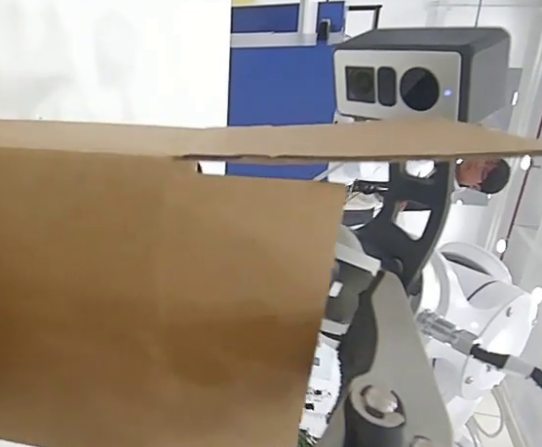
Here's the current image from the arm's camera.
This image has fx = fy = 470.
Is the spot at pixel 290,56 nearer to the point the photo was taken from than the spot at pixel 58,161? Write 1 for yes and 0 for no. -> 0
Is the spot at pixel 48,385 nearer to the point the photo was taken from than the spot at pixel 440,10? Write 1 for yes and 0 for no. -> 1
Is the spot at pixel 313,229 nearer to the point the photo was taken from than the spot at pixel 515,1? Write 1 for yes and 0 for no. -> 1
